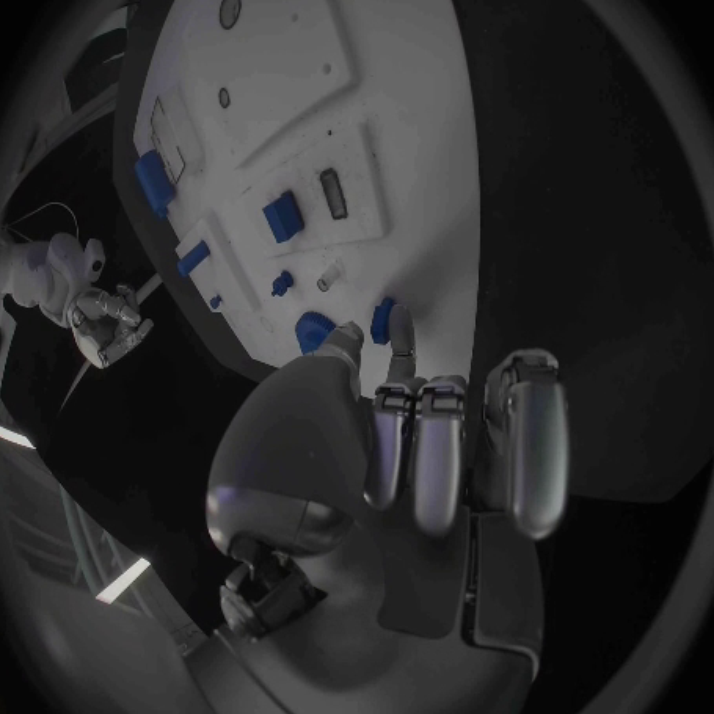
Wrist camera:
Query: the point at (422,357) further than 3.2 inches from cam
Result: yes
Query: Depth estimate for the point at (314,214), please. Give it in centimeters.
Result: 12.1 centimeters
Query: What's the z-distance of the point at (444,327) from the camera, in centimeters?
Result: 13.7 centimeters
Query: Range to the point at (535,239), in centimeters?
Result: 7.8 centimeters
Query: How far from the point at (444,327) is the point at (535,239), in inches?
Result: 2.9 inches
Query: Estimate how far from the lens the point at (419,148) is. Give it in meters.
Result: 0.079 meters
